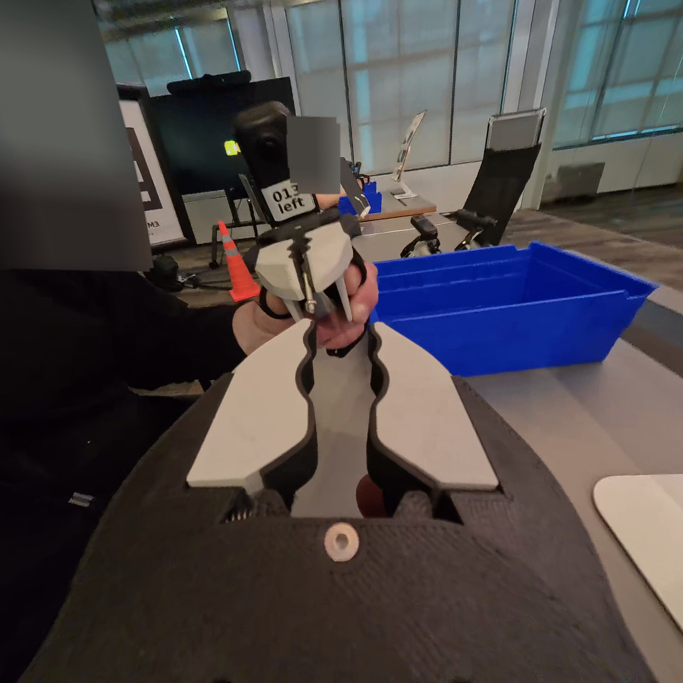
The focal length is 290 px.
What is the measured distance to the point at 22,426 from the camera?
8.48 inches

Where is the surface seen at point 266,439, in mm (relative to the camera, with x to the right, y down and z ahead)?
(-19, 25, 73)

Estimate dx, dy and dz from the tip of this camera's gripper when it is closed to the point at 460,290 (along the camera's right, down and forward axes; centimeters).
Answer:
(20.8, -8.1, 35.6)

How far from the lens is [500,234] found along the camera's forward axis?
110.2 centimetres

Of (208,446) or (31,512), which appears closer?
(208,446)

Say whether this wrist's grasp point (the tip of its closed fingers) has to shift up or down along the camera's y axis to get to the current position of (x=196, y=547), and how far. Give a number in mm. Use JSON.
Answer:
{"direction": "down", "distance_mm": 43}

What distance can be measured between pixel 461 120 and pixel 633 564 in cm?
563.2

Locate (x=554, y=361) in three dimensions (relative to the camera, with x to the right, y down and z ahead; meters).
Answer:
(0.263, 0.024, 0.354)

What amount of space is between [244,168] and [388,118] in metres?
2.428

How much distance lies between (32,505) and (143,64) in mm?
5863

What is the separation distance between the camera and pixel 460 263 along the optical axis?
0.485m

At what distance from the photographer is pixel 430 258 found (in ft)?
1.573

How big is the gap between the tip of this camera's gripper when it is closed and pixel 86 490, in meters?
0.266

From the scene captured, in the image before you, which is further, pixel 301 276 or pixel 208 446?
pixel 301 276

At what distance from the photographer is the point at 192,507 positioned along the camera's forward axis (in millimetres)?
58

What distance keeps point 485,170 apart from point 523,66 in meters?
4.385

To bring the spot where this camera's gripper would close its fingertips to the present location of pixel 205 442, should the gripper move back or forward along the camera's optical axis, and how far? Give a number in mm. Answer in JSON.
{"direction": "back", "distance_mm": 73}

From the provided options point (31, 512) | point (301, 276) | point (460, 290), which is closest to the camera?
point (301, 276)

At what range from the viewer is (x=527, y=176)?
1.007 m

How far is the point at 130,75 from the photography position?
12.898ft

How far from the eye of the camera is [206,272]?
374.8 centimetres

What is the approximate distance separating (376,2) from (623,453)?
5644 millimetres

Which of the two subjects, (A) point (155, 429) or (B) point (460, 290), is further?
(B) point (460, 290)

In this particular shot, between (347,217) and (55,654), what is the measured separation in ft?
0.745

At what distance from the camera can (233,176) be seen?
11.538ft

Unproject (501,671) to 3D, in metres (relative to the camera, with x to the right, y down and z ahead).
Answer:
(0.021, 0.043, 0.038)

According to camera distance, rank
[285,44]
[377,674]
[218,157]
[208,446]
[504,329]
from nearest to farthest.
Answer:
[377,674] → [208,446] → [504,329] → [218,157] → [285,44]
